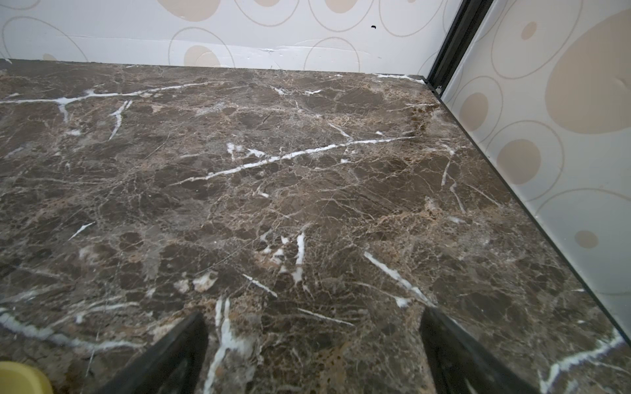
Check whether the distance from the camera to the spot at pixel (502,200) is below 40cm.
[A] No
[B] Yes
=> B
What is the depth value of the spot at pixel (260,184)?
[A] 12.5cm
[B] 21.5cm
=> B
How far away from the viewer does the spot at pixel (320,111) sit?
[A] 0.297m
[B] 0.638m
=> A
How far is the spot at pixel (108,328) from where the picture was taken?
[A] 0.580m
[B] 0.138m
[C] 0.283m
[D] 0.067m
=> B
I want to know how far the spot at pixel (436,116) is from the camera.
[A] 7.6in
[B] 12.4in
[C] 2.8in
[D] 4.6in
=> B
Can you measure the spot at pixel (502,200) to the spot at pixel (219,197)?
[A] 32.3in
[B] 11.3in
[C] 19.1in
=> B
